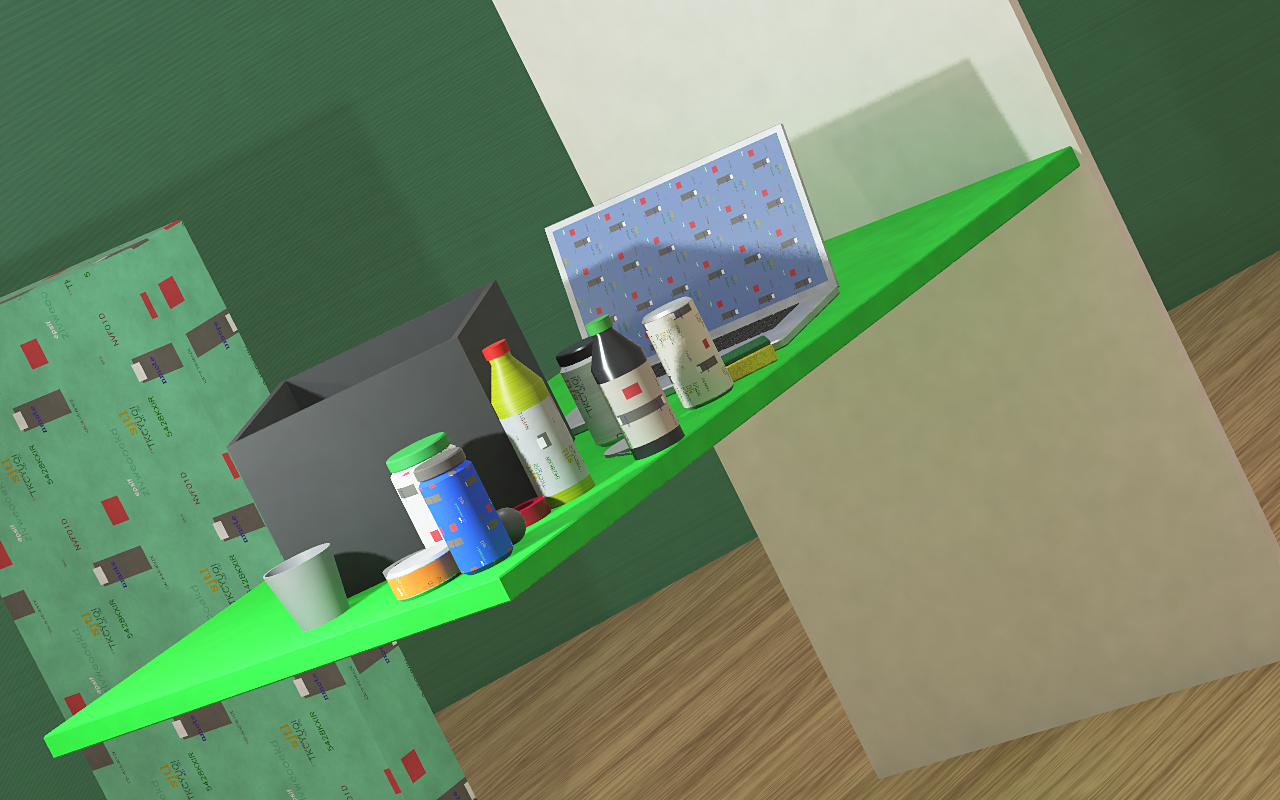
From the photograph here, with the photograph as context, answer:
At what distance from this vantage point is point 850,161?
6.530 m

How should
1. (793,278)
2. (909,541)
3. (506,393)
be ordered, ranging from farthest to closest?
(909,541) → (793,278) → (506,393)

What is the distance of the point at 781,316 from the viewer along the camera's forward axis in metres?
6.008

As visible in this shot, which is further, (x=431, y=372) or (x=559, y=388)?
(x=559, y=388)

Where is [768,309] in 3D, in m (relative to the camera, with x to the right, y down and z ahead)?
(0.162, -0.114, 6.093)

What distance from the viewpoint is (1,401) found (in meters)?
7.112

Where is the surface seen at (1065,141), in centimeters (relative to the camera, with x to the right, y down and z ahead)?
(55.9, -34.0, 634.4)

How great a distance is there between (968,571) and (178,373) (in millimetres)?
1171

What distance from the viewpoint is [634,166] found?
22.045ft

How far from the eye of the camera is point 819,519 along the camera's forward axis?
6.785 m

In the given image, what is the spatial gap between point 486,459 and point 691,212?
2.322 feet

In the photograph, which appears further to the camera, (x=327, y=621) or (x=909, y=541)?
(x=909, y=541)

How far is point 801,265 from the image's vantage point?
6073mm

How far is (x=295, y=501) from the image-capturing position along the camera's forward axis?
557.7 cm

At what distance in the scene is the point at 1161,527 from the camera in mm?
6495

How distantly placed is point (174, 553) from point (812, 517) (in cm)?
95.9

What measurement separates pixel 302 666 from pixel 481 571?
259mm

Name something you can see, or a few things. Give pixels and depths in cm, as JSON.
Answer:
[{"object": "cup", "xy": [309, 587], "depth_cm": 548.0}]
